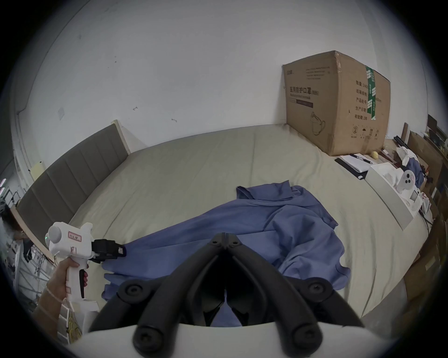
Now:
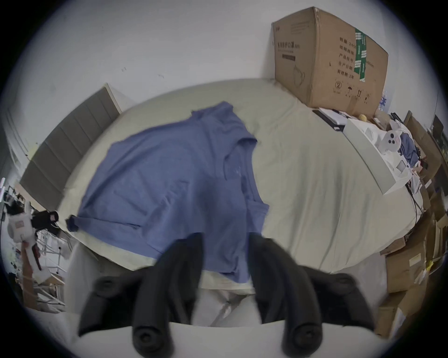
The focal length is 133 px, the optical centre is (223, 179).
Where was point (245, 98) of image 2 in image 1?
[271, 153]
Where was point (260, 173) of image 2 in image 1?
hidden
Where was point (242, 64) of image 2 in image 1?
[255, 110]
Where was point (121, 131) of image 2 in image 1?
[134, 180]
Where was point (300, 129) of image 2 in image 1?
[333, 187]
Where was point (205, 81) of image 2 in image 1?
[219, 128]
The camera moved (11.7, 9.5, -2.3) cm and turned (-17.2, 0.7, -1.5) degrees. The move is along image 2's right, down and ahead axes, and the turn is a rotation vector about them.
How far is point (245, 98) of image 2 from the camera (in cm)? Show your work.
Match in image 1: (271, 153)
Lens distortion: too large to triangulate
Estimated depth ≈ 55.1 cm
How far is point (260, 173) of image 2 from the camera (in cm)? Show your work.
Match in image 1: hidden, so can't triangulate
Estimated depth ≈ 28.9 cm
